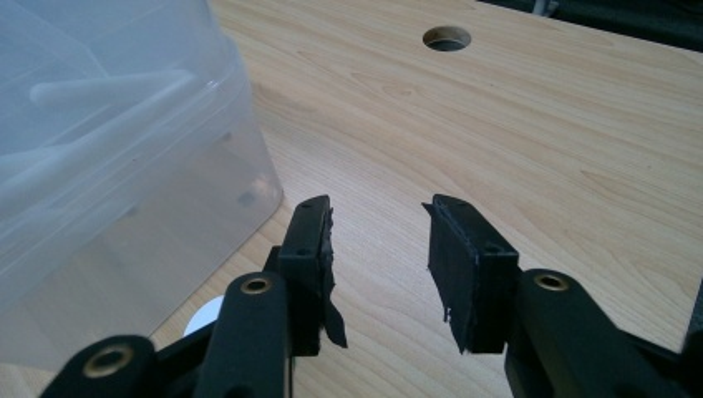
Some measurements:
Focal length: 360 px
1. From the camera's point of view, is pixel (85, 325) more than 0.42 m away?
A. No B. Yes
A
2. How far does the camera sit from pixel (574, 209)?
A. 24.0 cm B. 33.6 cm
A
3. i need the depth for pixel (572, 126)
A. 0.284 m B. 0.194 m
A
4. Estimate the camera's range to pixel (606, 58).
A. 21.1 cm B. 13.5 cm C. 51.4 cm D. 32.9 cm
D
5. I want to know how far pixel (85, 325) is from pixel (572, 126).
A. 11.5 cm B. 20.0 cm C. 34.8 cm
C
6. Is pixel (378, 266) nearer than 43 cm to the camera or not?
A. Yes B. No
A
